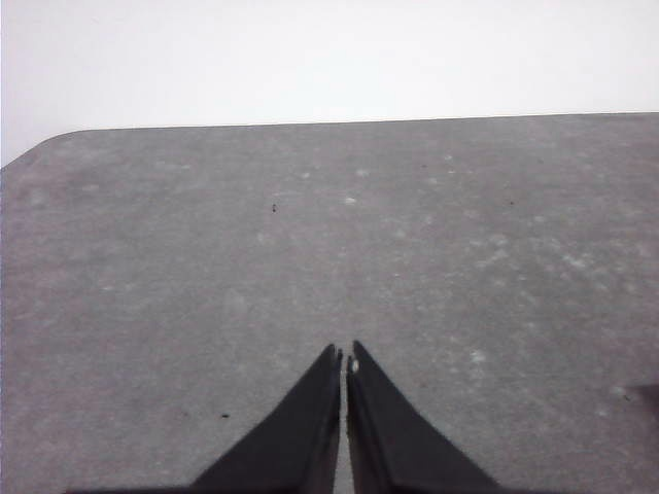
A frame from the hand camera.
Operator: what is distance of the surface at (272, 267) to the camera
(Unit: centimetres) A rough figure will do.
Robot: 38
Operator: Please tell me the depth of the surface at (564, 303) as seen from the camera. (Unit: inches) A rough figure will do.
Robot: 13
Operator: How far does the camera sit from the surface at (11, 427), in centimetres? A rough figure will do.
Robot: 25
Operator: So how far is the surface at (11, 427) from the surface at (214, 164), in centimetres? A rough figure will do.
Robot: 38
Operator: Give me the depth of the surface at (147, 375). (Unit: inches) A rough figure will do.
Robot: 11
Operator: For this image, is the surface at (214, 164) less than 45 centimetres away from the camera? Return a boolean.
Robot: False
